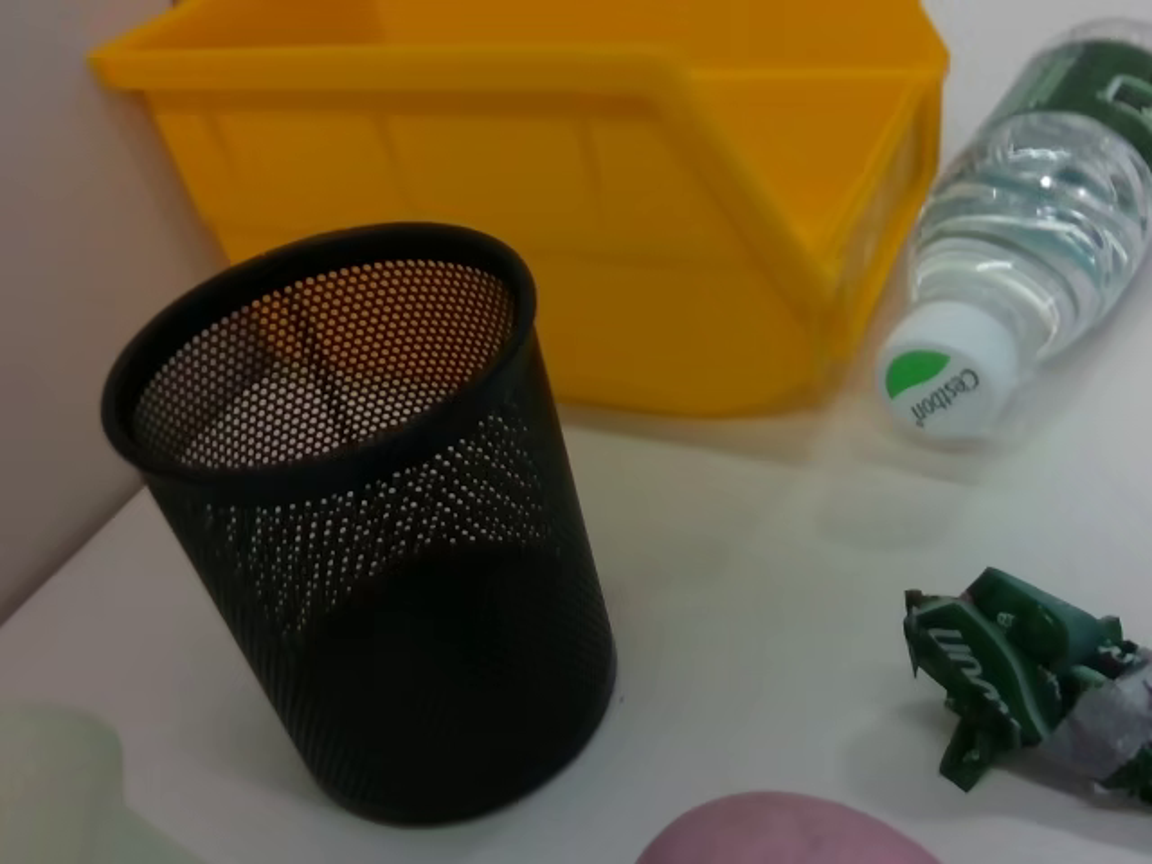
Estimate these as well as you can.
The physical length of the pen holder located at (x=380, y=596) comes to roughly 12.9 cm.
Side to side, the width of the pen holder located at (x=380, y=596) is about 7.6 cm.
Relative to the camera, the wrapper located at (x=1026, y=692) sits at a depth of 21.1 cm.
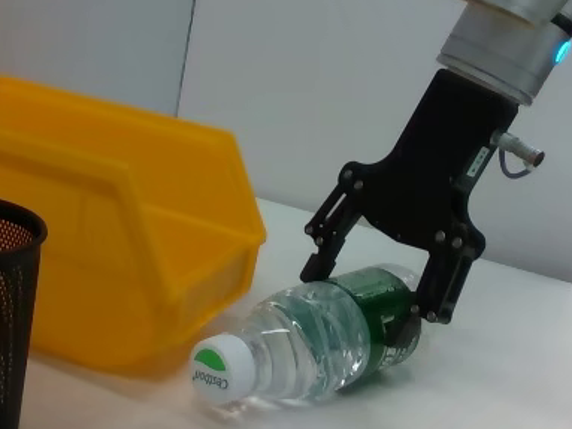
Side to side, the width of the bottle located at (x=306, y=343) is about 6.2 cm.
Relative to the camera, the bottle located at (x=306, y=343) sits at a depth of 46.3 cm.
